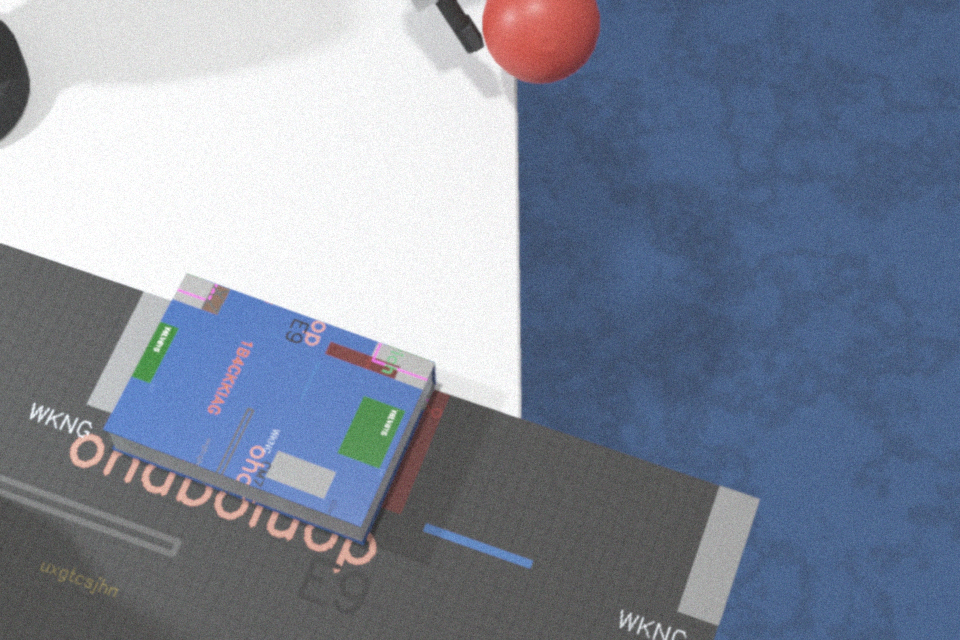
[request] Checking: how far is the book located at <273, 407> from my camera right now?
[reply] 118.5 cm.
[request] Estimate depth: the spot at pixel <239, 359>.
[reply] 120.0 cm.
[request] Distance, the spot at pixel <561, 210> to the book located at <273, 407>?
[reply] 104.8 cm.
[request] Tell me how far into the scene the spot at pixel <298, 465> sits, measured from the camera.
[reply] 116.7 cm.
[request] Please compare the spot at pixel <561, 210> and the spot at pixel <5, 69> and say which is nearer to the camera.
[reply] The spot at pixel <5, 69>.
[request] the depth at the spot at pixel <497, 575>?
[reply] 116.9 cm.
